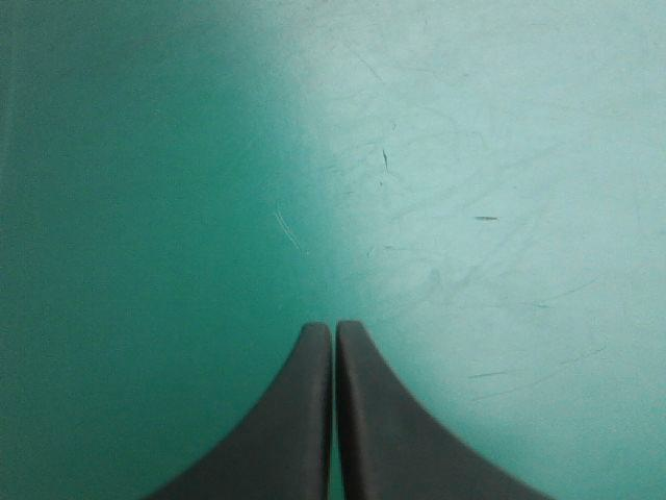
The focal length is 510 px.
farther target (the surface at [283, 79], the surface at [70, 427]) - The surface at [283, 79].
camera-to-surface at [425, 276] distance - 8.3 inches.
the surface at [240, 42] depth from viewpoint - 9.6 inches.
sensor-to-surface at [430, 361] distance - 7.9 inches.
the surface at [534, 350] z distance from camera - 7.9 inches.
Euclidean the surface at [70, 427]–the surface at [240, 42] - 7.1 inches.
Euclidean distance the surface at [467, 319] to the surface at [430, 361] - 0.9 inches.
